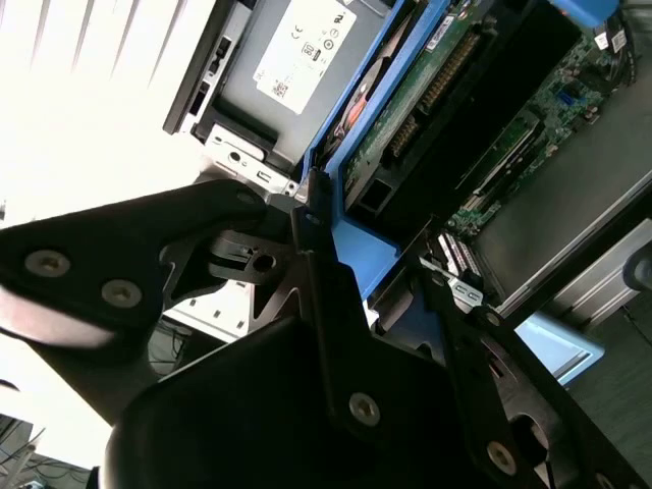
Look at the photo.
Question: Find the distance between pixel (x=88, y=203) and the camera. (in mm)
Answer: About 526mm from the camera.

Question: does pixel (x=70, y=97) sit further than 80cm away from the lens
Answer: No.

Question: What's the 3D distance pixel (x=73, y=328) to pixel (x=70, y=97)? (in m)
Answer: That's roughly 0.498m.

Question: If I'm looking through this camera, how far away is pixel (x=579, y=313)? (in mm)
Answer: That's 592mm.

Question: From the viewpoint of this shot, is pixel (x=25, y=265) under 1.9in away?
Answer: No.

